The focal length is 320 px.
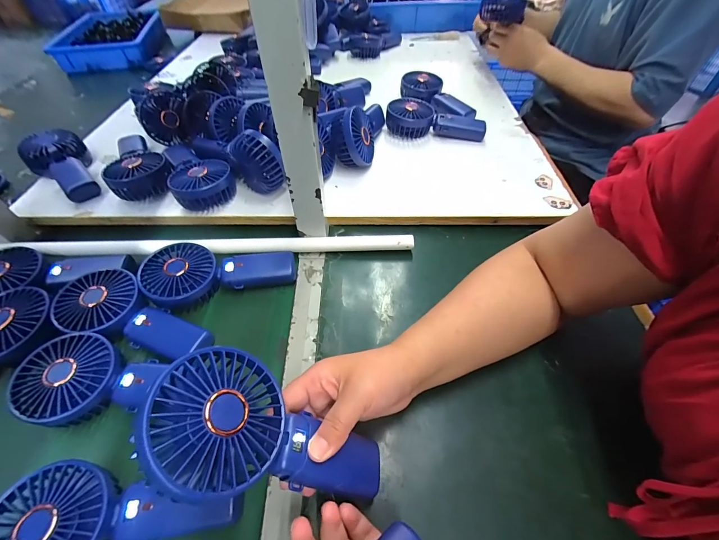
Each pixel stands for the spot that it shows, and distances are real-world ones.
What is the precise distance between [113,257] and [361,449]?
40.3cm

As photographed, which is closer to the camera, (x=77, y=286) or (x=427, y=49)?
(x=77, y=286)

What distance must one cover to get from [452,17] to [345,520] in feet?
3.809

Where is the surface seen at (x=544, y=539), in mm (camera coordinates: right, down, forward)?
(147, 215, 258)

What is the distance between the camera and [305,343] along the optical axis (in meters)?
0.371

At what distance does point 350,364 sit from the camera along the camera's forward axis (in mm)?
258

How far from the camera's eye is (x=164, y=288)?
37.8 centimetres

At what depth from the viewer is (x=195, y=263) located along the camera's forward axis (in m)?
0.403

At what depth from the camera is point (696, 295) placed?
0.209 meters

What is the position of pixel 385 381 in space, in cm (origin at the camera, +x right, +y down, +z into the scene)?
(2.0, 8.6, 25.0)

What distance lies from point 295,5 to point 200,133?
37.0 cm

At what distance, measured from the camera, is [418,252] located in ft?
1.473

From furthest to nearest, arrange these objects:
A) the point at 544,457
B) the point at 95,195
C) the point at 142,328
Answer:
the point at 95,195 > the point at 142,328 > the point at 544,457

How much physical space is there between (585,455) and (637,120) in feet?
2.190

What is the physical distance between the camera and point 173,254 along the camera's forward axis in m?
0.407

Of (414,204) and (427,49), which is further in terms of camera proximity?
(427,49)

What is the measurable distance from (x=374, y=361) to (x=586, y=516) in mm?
217

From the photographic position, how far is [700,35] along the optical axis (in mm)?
520

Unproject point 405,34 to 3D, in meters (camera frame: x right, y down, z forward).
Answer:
(0.133, -0.685, 0.939)

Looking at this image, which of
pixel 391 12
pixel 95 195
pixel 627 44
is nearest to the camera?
pixel 95 195

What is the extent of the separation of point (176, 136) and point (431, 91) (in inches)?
19.17

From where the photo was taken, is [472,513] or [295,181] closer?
[472,513]

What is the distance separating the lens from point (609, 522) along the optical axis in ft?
0.858
